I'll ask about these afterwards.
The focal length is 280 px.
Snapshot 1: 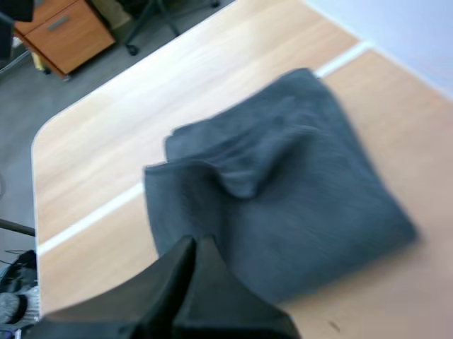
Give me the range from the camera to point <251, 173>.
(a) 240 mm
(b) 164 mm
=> (a)
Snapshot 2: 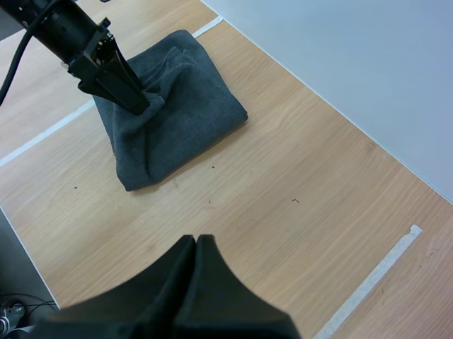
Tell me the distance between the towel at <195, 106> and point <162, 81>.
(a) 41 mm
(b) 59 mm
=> (b)
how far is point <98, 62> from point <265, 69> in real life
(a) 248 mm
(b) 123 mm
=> (a)
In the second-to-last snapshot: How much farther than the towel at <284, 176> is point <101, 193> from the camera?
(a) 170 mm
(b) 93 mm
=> (b)
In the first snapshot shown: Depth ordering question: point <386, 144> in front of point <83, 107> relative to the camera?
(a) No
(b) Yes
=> (b)
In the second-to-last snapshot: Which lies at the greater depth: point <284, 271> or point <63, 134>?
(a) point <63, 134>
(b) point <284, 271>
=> (a)
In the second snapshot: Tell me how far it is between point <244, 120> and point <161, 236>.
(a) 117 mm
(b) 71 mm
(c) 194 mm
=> (c)
